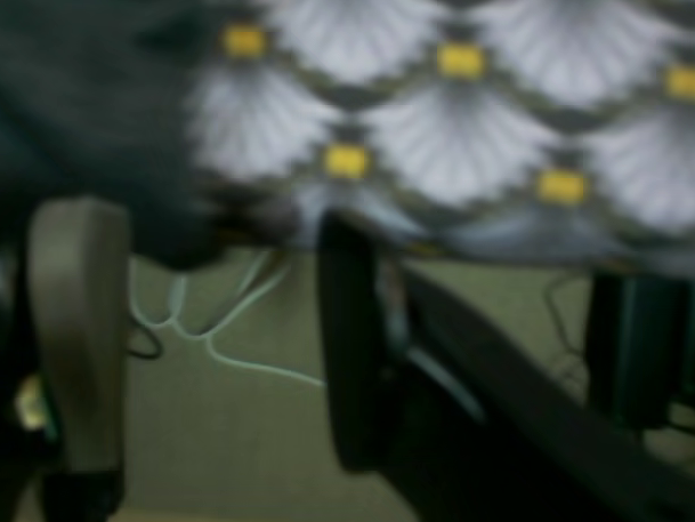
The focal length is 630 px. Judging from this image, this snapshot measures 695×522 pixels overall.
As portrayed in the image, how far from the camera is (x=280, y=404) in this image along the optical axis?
2.906 feet

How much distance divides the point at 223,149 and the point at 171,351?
0.79 meters

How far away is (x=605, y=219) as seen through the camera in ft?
0.42

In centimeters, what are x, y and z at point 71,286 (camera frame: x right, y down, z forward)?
(-3.7, 0.3, 7.8)

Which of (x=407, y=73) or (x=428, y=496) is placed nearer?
(x=428, y=496)

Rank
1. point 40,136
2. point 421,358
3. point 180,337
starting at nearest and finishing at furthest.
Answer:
point 421,358, point 40,136, point 180,337

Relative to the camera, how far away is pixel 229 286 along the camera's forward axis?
33.63 inches

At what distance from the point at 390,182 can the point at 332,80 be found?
0.02 meters

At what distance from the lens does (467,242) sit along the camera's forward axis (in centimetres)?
12.9

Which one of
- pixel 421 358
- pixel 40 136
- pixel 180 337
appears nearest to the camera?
pixel 421 358

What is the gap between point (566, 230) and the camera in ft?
0.42

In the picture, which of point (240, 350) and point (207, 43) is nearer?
point (207, 43)

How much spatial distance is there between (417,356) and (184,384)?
83.5 cm

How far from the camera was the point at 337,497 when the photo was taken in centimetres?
91.2

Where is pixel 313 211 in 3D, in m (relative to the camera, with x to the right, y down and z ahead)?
(-0.007, -0.009, 0.122)

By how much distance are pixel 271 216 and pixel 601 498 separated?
0.259 ft

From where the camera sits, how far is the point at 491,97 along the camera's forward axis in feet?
0.41

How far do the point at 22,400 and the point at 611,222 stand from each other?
0.11m

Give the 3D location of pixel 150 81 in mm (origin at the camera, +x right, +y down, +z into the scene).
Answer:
(-37, -34, 116)

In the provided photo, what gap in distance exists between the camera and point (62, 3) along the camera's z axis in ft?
0.36

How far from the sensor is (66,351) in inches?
3.10

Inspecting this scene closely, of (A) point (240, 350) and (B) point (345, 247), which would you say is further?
(A) point (240, 350)

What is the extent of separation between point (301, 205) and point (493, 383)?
0.06m
